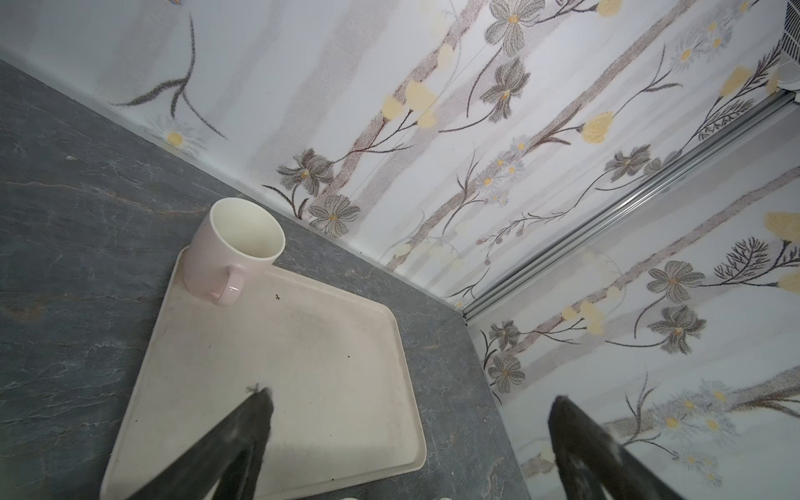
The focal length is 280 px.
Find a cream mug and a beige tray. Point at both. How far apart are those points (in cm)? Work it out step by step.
Cream mug: at (240, 240), depth ≈ 34.0 cm
Beige tray: at (312, 344), depth ≈ 39.8 cm
Offset across the image ≈ 15.4 cm
Depth offset = 39.8 - 34.0 = 5.8 cm
Straight-line distance = √(offset across the image² + depth offset²) = √(15.4² + 5.8²) = 16.5 cm
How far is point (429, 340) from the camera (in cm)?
65.7
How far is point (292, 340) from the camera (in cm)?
37.9
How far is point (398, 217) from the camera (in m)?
0.652
